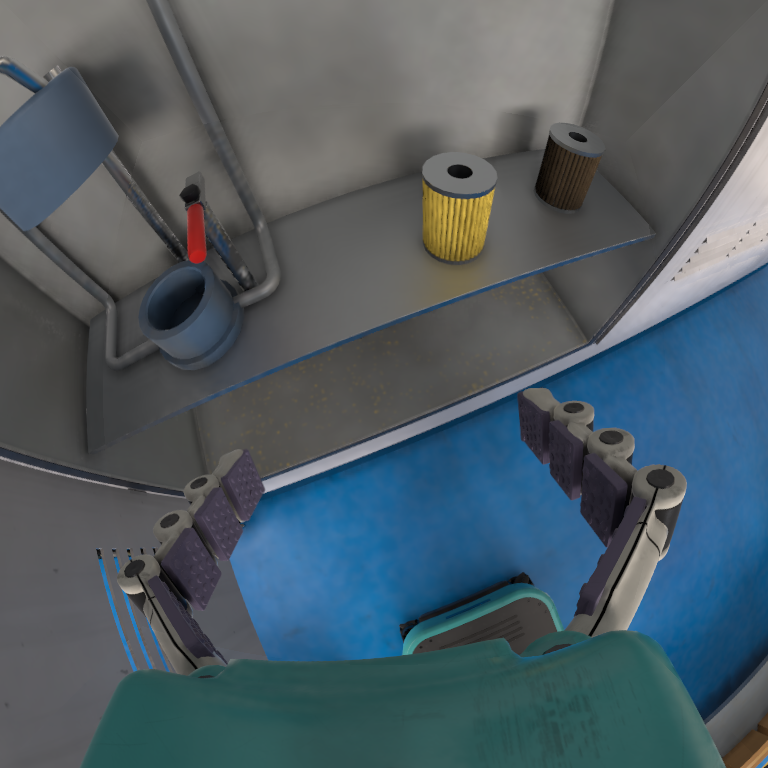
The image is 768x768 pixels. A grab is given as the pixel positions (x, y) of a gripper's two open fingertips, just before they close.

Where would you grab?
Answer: [[412, 191], [503, 202]]

